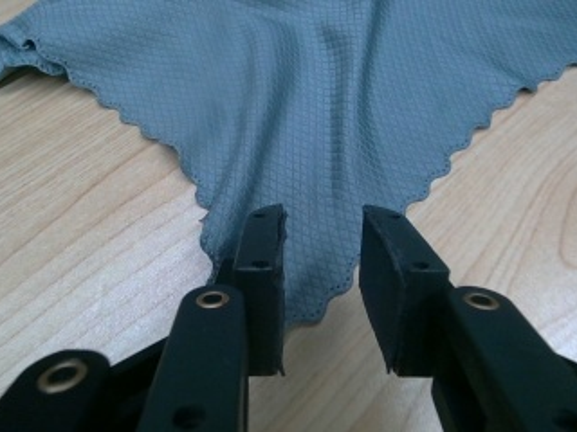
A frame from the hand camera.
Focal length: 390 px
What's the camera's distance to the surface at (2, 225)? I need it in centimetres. The camera is 13.2 cm from the surface at (2, 225).
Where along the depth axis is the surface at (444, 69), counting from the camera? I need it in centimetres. 15.6 cm.
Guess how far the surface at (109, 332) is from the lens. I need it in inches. It's about 4.6 in away.
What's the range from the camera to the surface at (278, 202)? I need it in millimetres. I'd say 118 mm.
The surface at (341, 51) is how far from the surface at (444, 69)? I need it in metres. My estimate is 0.042 m.
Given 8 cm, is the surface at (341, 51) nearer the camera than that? No.
